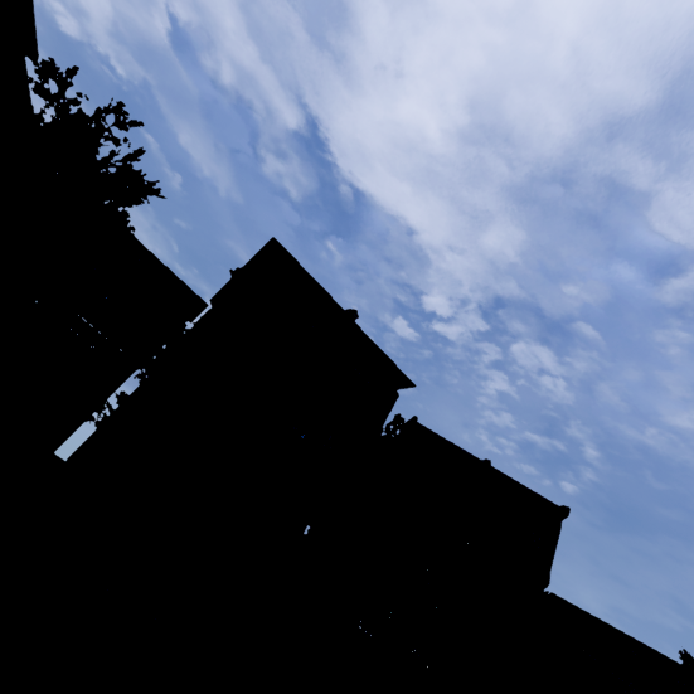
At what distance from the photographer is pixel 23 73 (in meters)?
20.0

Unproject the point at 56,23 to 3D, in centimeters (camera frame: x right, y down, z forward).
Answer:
(-5346, -5949, 6887)

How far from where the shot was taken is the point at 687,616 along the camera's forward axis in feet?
272

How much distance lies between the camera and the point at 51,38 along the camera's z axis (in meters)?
69.1

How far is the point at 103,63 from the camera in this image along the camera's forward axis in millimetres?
73669

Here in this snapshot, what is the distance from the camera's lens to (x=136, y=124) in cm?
1105

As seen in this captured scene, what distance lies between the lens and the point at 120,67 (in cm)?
7505

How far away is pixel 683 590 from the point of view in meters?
84.5

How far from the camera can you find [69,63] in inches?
2805

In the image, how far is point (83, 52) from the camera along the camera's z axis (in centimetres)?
7179
